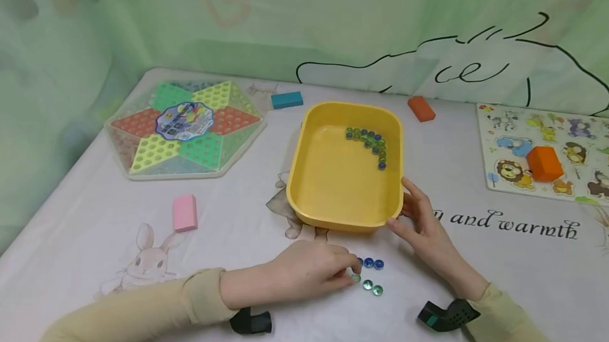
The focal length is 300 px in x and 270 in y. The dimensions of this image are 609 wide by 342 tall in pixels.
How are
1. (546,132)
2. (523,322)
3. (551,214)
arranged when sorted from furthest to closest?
(546,132) > (551,214) > (523,322)

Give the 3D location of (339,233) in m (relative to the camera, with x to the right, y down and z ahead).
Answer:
(0.052, 0.104, 0.452)

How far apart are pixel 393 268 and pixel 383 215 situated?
0.084 metres

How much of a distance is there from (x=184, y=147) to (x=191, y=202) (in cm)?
12.1

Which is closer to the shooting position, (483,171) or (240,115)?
(483,171)

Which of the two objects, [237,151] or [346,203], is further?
[237,151]

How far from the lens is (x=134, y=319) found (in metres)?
0.314

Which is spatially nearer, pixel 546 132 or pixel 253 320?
pixel 253 320

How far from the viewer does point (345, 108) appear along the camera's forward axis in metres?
0.527

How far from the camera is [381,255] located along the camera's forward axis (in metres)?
0.427

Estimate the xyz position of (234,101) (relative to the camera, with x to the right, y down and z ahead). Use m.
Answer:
(-0.136, -0.151, 0.605)

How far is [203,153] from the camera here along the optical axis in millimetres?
537

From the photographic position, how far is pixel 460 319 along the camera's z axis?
0.342 m

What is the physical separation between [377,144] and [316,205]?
6.76 inches

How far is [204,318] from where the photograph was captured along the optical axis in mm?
323

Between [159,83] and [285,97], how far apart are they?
0.856ft

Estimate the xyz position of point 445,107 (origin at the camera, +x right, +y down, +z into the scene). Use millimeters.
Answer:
(289, -145, 607)

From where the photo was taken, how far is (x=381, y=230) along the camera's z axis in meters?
0.448

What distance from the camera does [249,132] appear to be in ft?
1.848

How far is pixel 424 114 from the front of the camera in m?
0.568

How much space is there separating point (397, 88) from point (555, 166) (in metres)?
0.312

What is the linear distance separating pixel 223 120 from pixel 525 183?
54.4 centimetres

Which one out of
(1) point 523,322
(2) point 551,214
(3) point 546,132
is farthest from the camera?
(3) point 546,132
